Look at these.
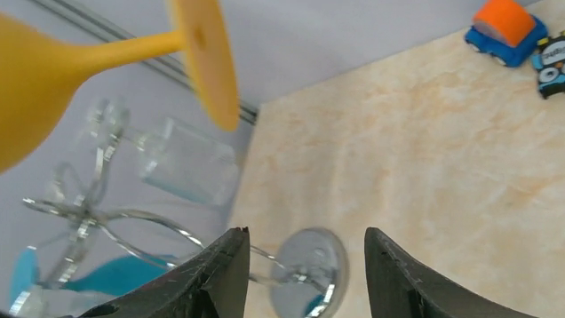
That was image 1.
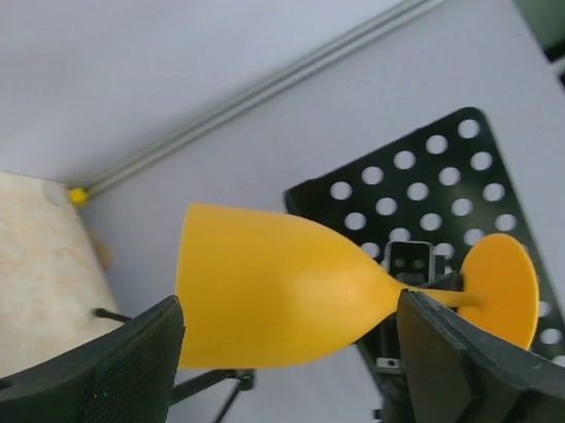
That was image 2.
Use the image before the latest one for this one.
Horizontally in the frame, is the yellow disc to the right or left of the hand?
left

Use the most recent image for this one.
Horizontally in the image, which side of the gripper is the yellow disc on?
right

